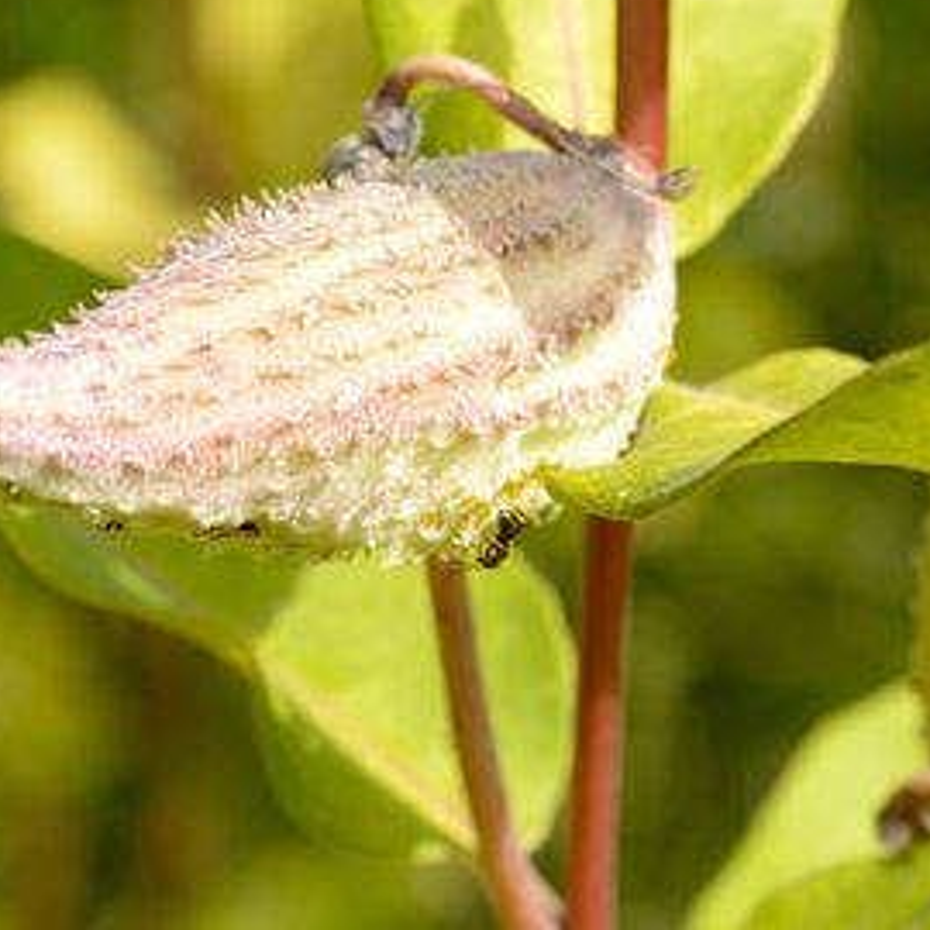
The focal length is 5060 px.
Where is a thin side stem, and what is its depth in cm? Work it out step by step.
Position in the image: (514, 115)
Edge pixels: (384, 77), (687, 180)
Span in the image = √((687 - 384)² + (180 - 77)²) = 320 px
Real span ≈ 3.3 cm
Distance from the camera = focal length × real span / span in the image = 5060 × 3.3 / 320 = 52.2 cm
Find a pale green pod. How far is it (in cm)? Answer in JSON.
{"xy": [332, 366], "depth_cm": 48.0}
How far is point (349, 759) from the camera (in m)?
0.613
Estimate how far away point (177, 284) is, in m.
0.484
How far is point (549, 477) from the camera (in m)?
0.497
